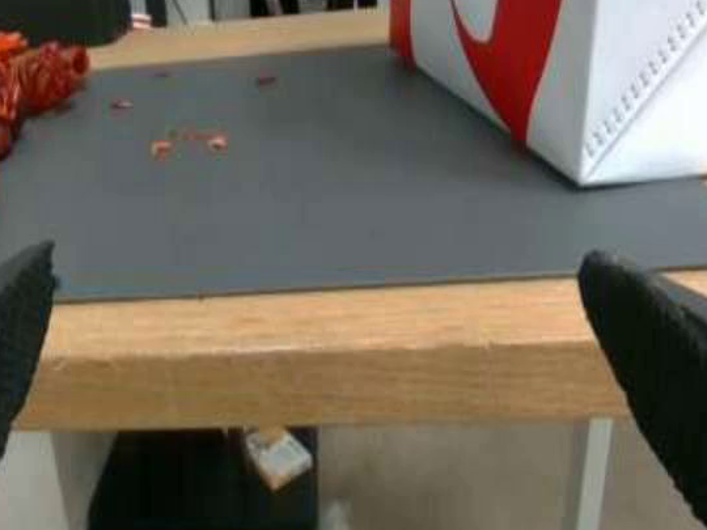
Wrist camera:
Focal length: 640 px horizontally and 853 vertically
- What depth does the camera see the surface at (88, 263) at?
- Estimated at 9.5 in.
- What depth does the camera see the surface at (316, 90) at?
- Estimated at 17.6 in.
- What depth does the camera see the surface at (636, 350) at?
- Estimated at 4.3 in.
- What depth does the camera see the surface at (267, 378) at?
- Estimated at 7.6 in.
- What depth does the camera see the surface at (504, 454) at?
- Estimated at 54.5 in.
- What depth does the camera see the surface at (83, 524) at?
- Estimated at 45.1 in.
